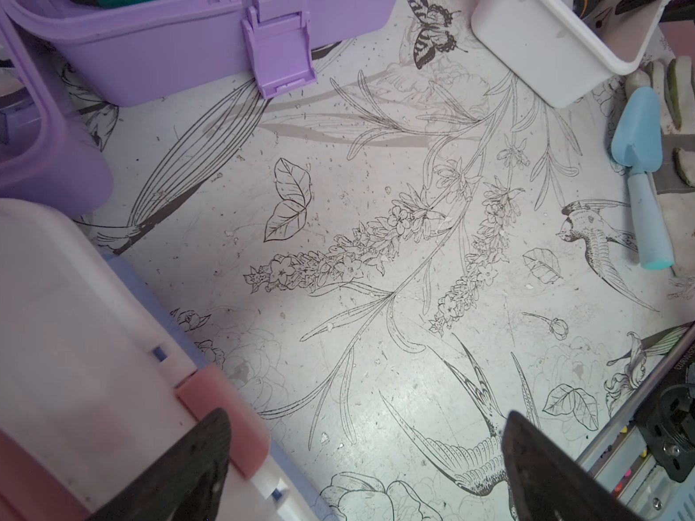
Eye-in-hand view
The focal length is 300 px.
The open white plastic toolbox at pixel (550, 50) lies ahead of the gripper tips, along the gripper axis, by 11.0 in.
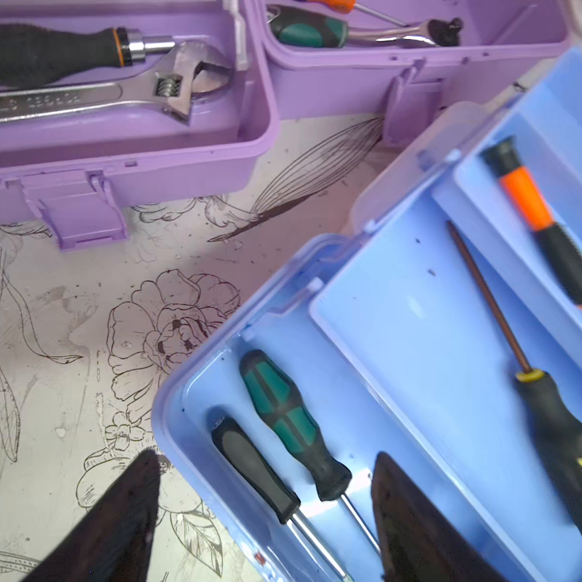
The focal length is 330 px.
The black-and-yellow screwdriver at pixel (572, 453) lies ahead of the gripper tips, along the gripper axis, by 2.1 in.
